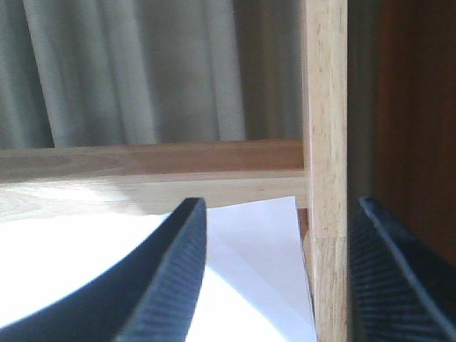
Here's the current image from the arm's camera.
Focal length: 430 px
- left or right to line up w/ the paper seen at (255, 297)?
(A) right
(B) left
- (B) left
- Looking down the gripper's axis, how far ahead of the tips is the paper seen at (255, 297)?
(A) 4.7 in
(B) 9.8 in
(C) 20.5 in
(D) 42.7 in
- (A) 4.7 in
